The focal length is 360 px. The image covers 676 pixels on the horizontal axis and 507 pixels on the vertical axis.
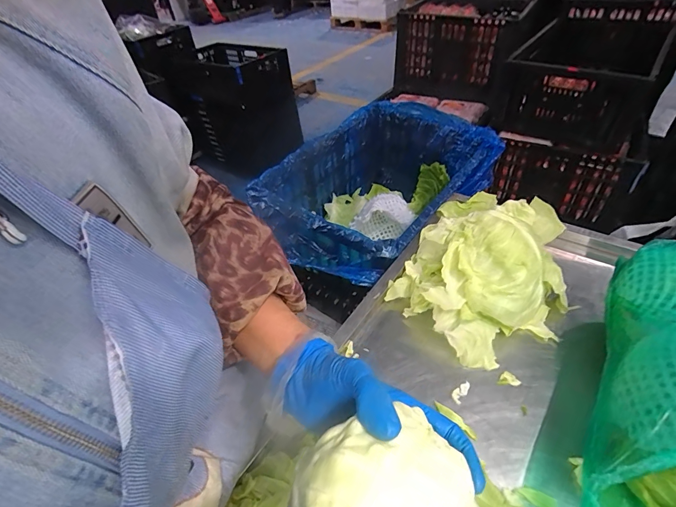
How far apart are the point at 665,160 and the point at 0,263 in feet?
4.72

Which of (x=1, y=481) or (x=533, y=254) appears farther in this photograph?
(x=533, y=254)

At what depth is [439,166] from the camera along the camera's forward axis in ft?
2.92

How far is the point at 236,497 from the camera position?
1.132 ft

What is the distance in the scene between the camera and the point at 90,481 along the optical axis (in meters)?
0.17

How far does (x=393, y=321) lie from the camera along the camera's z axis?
51.8cm

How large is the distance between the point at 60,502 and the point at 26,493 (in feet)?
0.05

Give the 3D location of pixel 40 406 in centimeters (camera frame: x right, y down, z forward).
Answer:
(-12.3, 6.3, 15.0)

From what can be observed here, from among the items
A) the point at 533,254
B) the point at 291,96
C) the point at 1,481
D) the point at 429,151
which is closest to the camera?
the point at 1,481

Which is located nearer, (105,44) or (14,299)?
(14,299)

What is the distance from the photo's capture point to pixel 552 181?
1.22 m

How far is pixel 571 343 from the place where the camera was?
0.48 m

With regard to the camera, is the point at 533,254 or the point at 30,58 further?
the point at 533,254

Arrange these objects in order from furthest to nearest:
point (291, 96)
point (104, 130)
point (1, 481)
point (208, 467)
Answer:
point (291, 96) → point (208, 467) → point (104, 130) → point (1, 481)

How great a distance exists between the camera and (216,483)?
0.30 m

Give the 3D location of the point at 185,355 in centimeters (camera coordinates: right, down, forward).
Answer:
(-8.4, 5.7, 20.1)

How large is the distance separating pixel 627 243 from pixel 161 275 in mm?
644

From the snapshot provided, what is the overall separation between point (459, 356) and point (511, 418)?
0.08 metres

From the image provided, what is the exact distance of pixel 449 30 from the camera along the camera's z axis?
4.566 ft

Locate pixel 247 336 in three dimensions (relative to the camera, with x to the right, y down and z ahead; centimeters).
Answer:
(-7.6, 6.9, 30.4)

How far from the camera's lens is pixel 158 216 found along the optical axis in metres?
0.23

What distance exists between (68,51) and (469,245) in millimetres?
432

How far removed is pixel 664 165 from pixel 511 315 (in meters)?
1.01
